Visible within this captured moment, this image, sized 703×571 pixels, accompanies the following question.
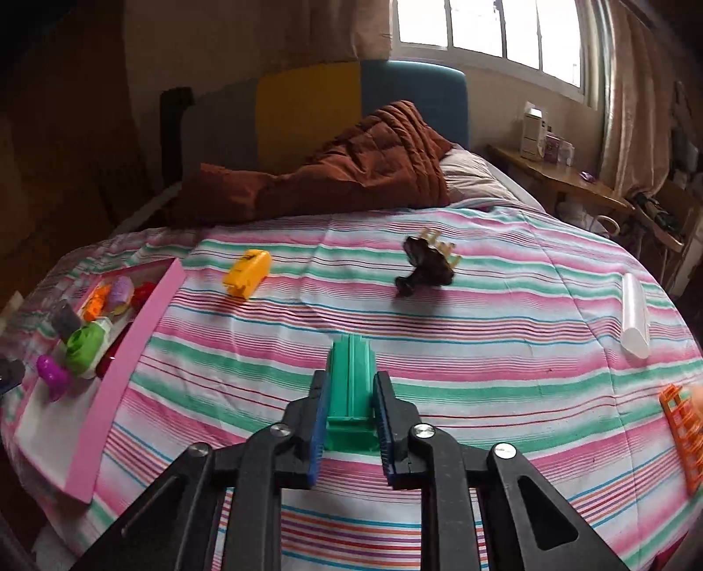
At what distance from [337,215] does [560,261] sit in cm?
34.5

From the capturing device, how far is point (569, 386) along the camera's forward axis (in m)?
0.168

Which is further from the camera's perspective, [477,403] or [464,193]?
[464,193]

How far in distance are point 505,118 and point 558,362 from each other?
1238mm

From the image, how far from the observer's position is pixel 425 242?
23.5 centimetres

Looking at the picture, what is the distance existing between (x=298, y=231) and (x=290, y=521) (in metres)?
0.345

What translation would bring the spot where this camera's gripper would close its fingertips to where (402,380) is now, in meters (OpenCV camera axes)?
(0.038, 0.018, 0.065)

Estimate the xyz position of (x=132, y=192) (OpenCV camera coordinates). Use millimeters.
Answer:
(-1177, -622, 1011)

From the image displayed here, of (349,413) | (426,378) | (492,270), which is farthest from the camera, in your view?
(492,270)

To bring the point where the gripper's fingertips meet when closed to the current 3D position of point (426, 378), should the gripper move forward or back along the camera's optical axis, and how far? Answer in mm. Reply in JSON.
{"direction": "forward", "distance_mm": 66}

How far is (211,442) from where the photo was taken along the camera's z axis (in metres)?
0.157

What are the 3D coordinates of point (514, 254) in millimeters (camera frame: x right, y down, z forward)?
(222, -71, 311)

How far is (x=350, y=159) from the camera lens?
0.427 m

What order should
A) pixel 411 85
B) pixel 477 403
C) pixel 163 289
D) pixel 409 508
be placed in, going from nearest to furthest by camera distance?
1. pixel 409 508
2. pixel 477 403
3. pixel 163 289
4. pixel 411 85

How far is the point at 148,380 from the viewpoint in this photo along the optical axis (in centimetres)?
19.0

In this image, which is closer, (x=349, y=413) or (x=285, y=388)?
(x=349, y=413)

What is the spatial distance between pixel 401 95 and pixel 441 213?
2.055 ft

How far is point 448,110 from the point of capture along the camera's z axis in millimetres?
683

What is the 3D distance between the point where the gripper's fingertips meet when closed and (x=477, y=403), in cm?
10.9

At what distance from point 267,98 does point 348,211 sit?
0.722 metres

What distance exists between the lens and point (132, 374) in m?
0.193

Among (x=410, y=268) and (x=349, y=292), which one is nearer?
(x=349, y=292)

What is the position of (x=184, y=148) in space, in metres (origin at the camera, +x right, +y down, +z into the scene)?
(-0.681, -0.655, 0.818)

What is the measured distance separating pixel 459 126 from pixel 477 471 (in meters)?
0.988

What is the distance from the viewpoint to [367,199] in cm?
39.4

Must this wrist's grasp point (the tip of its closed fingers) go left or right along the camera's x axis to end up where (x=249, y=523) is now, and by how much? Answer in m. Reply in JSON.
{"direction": "left", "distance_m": 0.022}

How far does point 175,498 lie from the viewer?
0.046 meters
